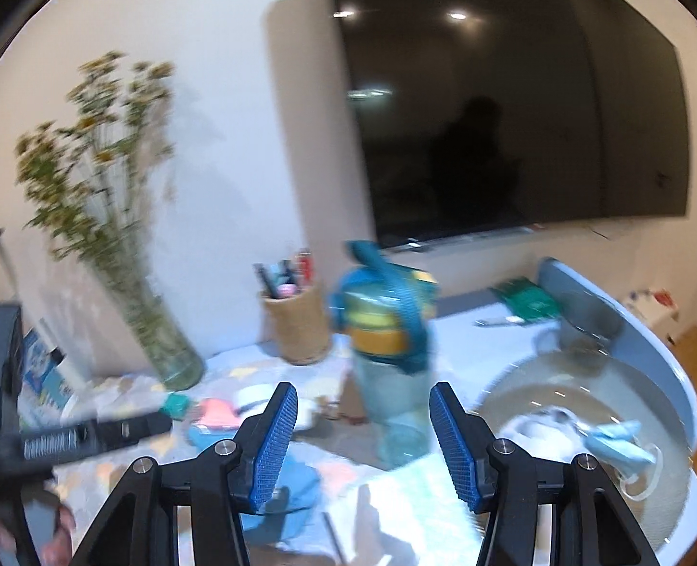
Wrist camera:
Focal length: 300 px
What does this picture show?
A cluttered table holds a vase of flowers, a container of pens, a clear bottle with a blue strap and a large round transparent container, with a big dark screen on the wall behind and black and blue gripper fingers in front.
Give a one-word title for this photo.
Tabletop
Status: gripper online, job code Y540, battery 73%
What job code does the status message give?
Y540
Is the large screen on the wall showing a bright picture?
No, the screen is dark.
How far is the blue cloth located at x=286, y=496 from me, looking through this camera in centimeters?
21.6 cm
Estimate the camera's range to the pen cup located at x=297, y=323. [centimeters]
39.9 cm
